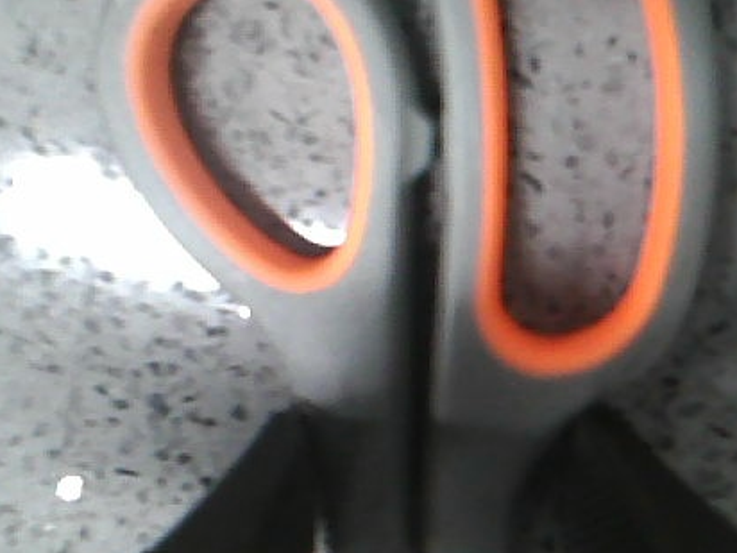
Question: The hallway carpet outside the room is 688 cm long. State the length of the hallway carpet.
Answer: 688 cm

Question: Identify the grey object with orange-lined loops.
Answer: It is a pair of scissors.

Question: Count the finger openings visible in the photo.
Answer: There are two finger openings.

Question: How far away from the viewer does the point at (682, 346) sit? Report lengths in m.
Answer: 0.118

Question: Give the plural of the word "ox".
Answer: Oxen

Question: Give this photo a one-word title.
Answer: Scissors

